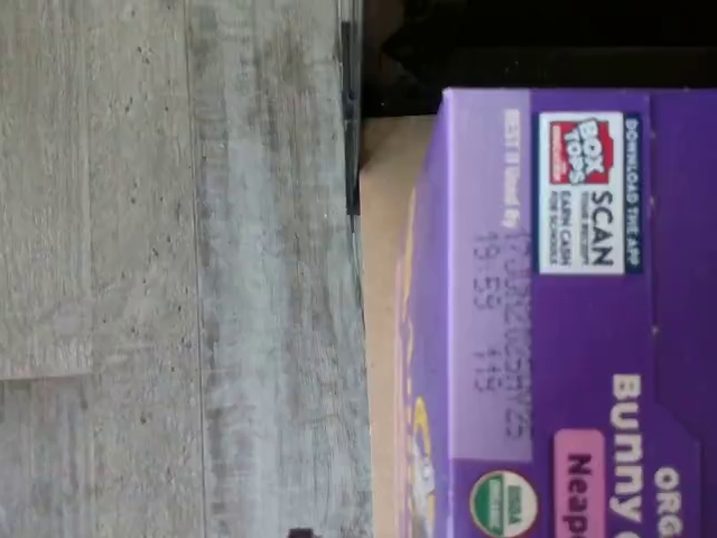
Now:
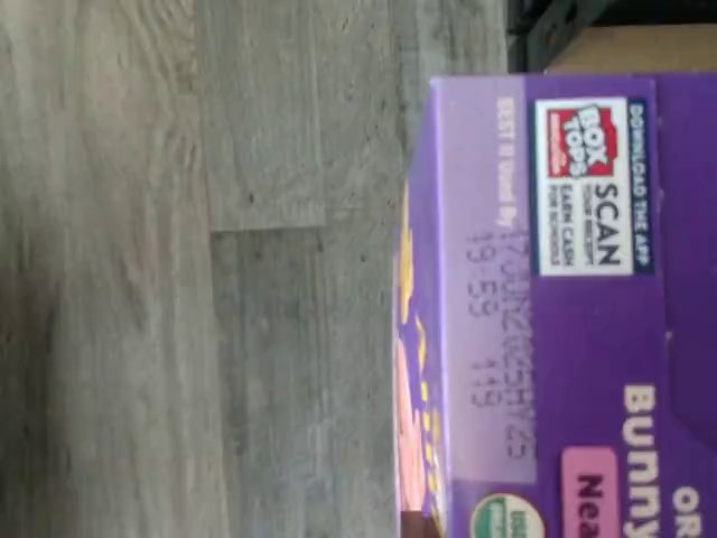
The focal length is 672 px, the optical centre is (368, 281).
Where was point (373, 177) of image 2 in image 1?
[162, 306]
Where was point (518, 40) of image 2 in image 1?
[352, 128]
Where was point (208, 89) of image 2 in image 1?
out of view
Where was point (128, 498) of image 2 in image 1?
out of view
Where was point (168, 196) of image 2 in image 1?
out of view
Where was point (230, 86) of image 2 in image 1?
out of view
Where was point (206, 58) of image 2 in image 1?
out of view
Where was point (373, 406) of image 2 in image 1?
out of view
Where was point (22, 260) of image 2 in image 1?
out of view
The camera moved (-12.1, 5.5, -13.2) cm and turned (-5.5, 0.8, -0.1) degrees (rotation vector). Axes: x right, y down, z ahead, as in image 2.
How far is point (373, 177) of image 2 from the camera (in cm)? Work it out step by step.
Same point in image 1: (162, 306)
Lens distortion: small
With the camera's turn undone = (162, 306) rotated by (5.5, -0.8, 0.1) degrees = (151, 241)
Parallax in x = 151 − 373 = -222 px
Pixels from centre = 151 − 368 = -217 px
Depth = (focal length × move right − pixels from centre × move ahead) ÷ parallax = (672 × (-12.1) − (-217) × (-13.2)) ÷ (-222) = (-8131.2 − 2864.4) ÷ (-222) = -10995.6 ÷ (-222) = 49.5 cm
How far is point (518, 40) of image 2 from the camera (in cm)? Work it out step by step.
Same point in image 1: (352, 128)
Lens distortion: small
With the camera's turn undone = (352, 128) rotated by (5.5, -0.8, 0.1) degrees = (342, 58)
Parallax in x = 342 − 518 = -176 px
Pixels from centre = 342 − 368 = -26 px
Depth = (focal length × move right − pixels from centre × move ahead) ÷ parallax = (672 × (-12.1) − (-26) × (-13.2)) ÷ (-176) = (-8131.2 − 343.2) ÷ (-176) = -8474.4 ÷ (-176) = 48.1 cm
